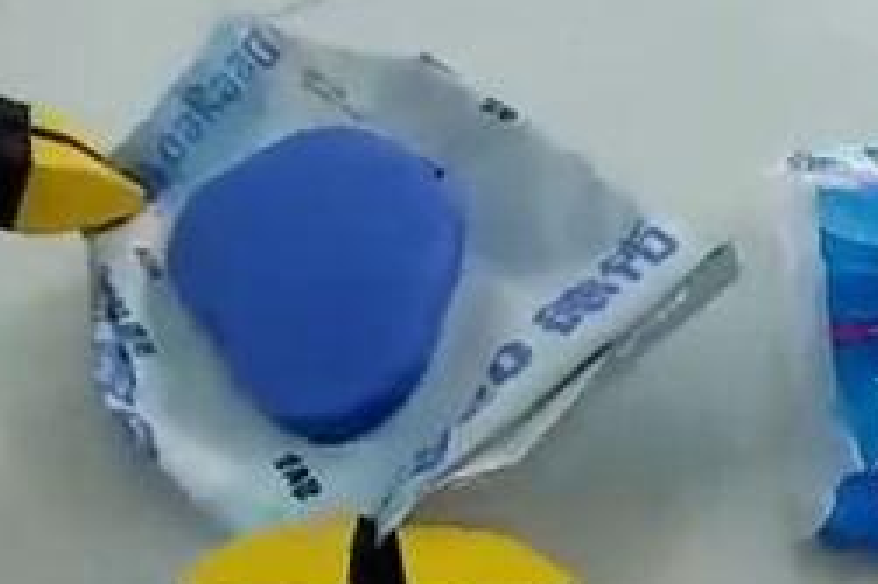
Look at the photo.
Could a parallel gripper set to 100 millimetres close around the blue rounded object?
yes
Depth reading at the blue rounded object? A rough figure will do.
179 millimetres
